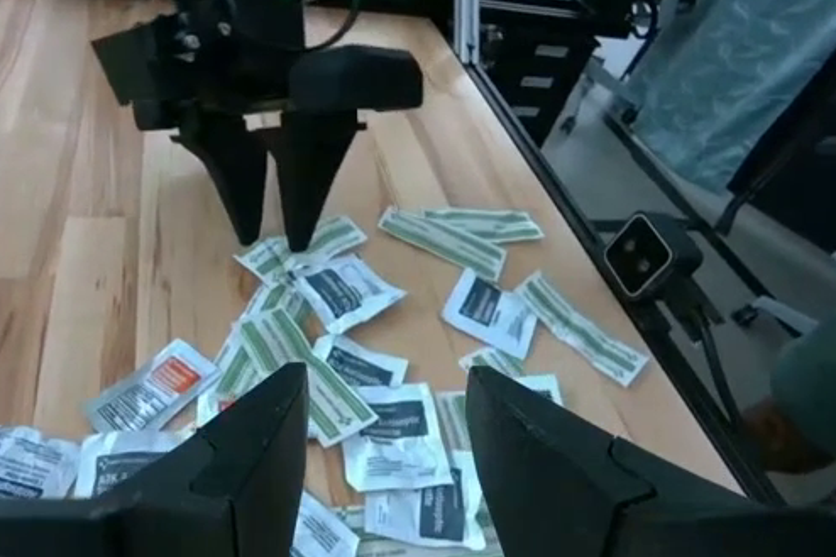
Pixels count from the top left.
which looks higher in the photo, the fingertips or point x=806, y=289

point x=806, y=289

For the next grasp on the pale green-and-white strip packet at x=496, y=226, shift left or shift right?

right

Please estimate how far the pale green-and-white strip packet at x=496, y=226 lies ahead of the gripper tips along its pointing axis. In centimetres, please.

30.5

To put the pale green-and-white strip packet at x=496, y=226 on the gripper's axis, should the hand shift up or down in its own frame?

down

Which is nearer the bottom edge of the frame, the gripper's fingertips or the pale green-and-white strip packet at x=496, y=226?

the gripper's fingertips

